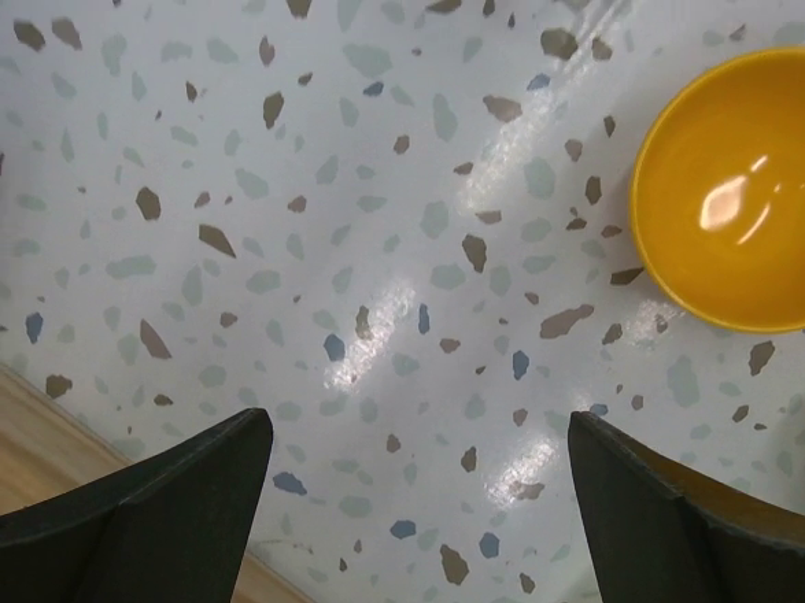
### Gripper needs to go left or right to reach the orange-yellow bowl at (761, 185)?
right

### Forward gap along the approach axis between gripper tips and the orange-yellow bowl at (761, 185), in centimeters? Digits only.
13.5

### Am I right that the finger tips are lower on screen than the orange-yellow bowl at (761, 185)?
yes

